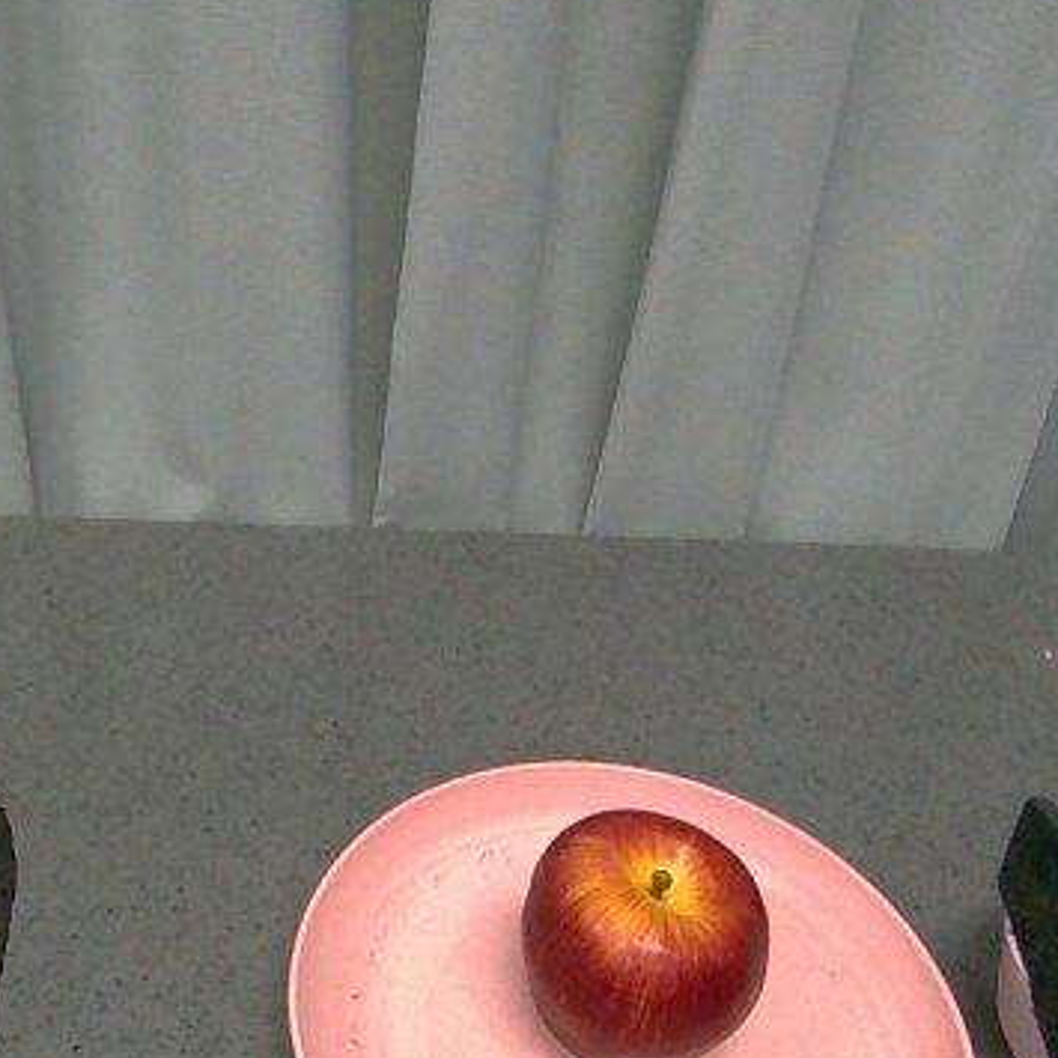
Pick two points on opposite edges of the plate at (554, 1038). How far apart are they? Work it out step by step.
True size ≈ 22.2 cm
Endpoints: (293, 1038), (967, 1038)
Size in the image = 967 − 293 = 674 px
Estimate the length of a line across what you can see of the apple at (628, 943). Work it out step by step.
True size ≈ 7.6 cm
Endpoints: (523, 943), (767, 943)
Size in the image = 767 − 523 = 244 px
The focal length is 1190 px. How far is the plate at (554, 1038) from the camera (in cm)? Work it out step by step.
Depth = focal length × true size / size in the image = 1190 × 22.2 / 674 = 39.2 cm
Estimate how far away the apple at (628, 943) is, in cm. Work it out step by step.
Depth = focal length × true size / size in the image = 1190 × 7.6 / 244 = 37.1 cm
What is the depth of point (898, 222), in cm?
61.7
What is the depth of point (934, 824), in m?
0.52
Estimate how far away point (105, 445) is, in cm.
68.4
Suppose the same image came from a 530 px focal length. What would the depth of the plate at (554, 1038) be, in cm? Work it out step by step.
Depth = focal length × true size / size in the image = 530 × 22.2 / 674 = 17.5 cm
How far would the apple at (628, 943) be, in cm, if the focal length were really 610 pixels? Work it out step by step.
Depth = focal length × true size / size in the image = 610 × 7.6 / 244 = 19.0 cm
